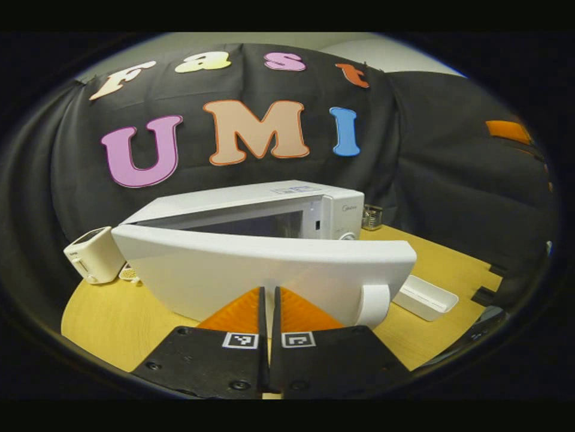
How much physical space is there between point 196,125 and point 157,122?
13.3cm

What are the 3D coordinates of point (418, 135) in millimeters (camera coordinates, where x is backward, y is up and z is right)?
(-685, 438, 650)

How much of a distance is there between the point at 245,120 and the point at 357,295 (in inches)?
24.55

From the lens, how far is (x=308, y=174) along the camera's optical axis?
0.71 metres

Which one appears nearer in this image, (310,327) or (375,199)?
(310,327)

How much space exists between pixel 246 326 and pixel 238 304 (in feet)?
0.09

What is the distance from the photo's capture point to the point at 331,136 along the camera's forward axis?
2.289ft

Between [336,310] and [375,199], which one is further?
[375,199]

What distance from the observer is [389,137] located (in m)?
0.80

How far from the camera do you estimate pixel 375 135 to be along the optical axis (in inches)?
30.07

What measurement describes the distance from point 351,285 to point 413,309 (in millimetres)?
268

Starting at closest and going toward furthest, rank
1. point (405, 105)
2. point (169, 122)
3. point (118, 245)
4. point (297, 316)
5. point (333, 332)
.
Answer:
1. point (333, 332)
2. point (297, 316)
3. point (118, 245)
4. point (169, 122)
5. point (405, 105)

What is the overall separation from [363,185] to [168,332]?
2.971ft

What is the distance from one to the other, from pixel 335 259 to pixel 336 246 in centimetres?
1.4

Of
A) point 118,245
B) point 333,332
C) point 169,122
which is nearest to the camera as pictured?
point 333,332

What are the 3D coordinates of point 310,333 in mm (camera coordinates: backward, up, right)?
(-74, -63, 12)

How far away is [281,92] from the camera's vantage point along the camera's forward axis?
559mm

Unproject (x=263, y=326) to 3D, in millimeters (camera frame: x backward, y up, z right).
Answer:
(-85, -66, -11)

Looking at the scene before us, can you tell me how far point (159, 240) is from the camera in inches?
6.20

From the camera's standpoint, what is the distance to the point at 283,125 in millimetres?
603

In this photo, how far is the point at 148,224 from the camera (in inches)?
8.51

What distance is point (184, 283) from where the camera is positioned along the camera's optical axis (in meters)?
0.19

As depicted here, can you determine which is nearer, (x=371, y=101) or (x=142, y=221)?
(x=142, y=221)
